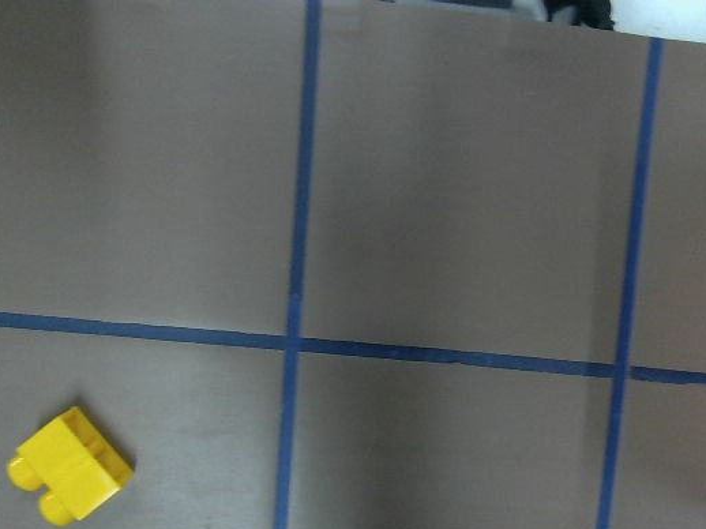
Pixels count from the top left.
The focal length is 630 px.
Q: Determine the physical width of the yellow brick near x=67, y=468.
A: 6.3 centimeters
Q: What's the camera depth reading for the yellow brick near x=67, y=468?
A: 41.6 centimeters
